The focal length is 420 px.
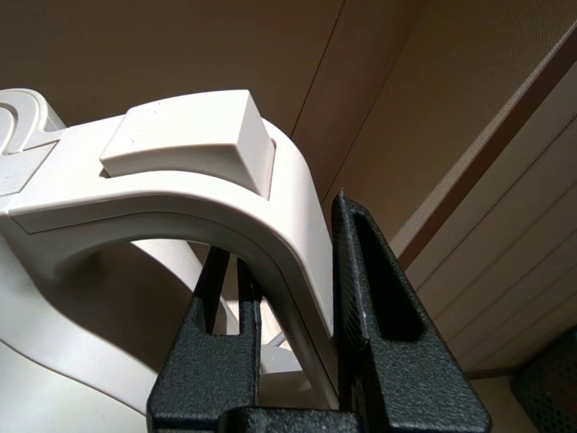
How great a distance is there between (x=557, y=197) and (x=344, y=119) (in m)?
0.445

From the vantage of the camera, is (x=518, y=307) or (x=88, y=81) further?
(x=518, y=307)

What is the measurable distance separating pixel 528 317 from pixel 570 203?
1.675 ft

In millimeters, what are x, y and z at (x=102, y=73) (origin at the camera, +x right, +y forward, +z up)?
(-154, 335, 118)

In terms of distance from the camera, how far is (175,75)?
0.356 meters

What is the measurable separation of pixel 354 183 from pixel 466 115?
0.471ft

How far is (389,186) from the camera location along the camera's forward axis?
1.171ft

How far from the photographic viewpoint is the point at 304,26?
1.179ft

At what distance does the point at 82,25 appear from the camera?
0.999 feet

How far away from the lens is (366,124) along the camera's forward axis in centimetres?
40.1

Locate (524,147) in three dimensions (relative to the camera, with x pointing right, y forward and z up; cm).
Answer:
(29.3, 54.4, 8.6)

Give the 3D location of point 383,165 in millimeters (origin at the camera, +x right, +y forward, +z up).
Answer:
(81, 370, 44)

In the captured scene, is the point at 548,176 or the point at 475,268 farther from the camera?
the point at 475,268

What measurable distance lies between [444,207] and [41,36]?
1.067 feet

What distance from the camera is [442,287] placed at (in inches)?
33.97

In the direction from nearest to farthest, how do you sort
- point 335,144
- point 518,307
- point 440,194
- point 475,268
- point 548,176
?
1. point 440,194
2. point 335,144
3. point 548,176
4. point 475,268
5. point 518,307

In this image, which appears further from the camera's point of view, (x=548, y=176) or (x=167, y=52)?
(x=548, y=176)

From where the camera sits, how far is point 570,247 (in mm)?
831

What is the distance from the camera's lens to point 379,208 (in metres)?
0.369

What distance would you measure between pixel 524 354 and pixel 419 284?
761mm

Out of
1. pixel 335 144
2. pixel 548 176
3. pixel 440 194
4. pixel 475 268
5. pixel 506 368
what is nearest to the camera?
pixel 440 194

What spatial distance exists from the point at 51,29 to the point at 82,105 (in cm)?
6.6

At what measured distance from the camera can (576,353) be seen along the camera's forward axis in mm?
1173
